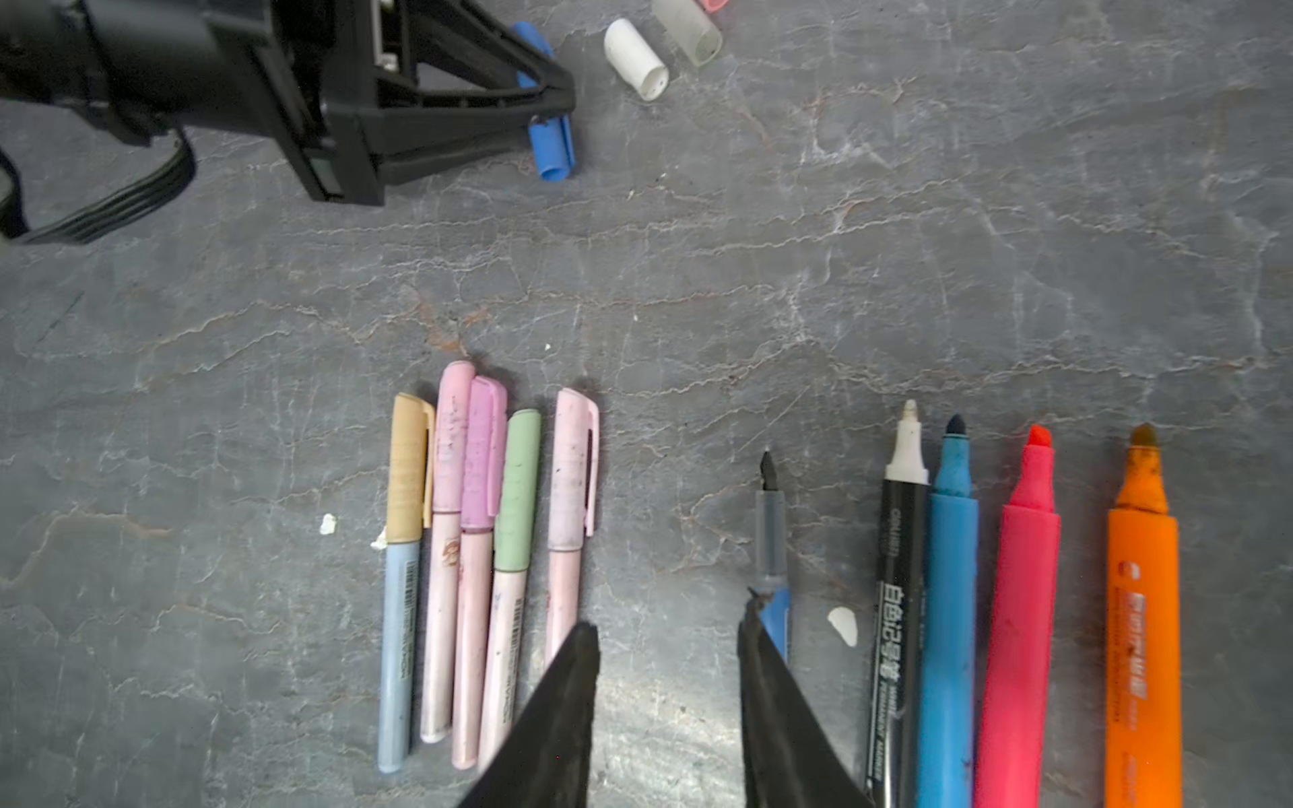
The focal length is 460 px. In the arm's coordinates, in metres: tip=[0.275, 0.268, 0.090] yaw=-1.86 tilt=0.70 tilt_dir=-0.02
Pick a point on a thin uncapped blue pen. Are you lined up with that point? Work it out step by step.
Thin uncapped blue pen: pixel (770, 531)
Where the gripper would land if it went straight down: (705, 584)
Offset right in the picture: about 0.025 m
Offset up in the picture: about 0.019 m
Picture right, in the arm's axes = (cos(yaw), sin(yaw)) = (cos(-1.86), sin(-1.86)) = (-0.285, -0.958)
Picture up, in the arm's axes = (-sin(yaw), cos(yaw)) = (0.958, -0.285)
Move = offset right * picture right + offset up * picture up = 0.025 * (-0.285, -0.958) + 0.019 * (0.958, -0.285) = (0.011, -0.029) m
New position = tip + move = (0.275, 0.268) + (0.011, -0.029) = (0.286, 0.239) m
Length of the move = sqrt(0.011^2 + (-0.029)^2) = 0.031 m
Lined up (within 0.02 m)? 0.031 >= 0.02, so no
